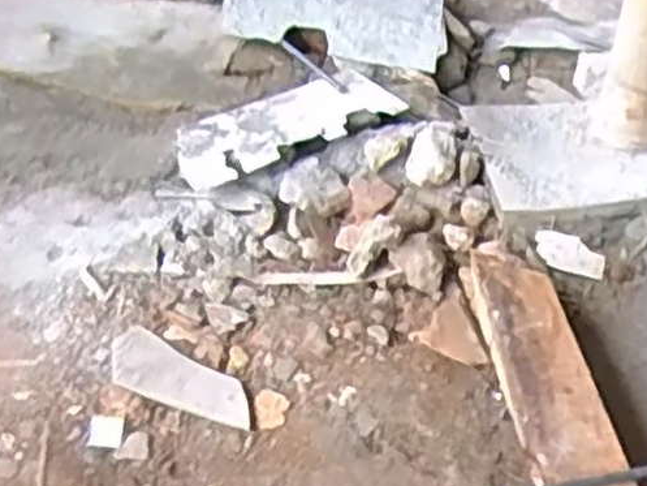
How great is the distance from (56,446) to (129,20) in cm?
48.1

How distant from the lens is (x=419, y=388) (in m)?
0.708

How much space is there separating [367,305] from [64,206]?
286 mm

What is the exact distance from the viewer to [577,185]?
0.832 metres

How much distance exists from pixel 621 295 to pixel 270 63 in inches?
16.18

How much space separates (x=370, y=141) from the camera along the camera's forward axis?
0.849m

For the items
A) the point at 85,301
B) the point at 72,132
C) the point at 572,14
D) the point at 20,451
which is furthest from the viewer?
the point at 572,14

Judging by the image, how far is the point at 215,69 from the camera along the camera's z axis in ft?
3.014

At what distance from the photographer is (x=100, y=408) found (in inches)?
27.33

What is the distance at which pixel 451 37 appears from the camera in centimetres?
96.5

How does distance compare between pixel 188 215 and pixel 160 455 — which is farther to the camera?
pixel 188 215

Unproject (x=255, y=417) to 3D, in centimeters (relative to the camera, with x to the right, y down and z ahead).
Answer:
(-5.0, 13.0, 68.6)

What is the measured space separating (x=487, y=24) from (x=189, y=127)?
36.6cm

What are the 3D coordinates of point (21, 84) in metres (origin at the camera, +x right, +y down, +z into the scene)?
(-0.299, -0.157, 0.915)

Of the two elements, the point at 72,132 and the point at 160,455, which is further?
the point at 72,132

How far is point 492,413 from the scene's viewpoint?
0.700 meters

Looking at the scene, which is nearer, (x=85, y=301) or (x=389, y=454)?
(x=389, y=454)

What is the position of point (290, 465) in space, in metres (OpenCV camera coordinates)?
(-0.023, 0.160, 0.661)

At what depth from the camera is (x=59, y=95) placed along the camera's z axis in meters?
0.900

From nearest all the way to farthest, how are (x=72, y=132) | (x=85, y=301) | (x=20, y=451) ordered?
(x=20, y=451) < (x=85, y=301) < (x=72, y=132)

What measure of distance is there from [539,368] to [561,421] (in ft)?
0.151

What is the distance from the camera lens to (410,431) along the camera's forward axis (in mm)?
683

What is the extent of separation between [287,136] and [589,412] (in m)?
0.368
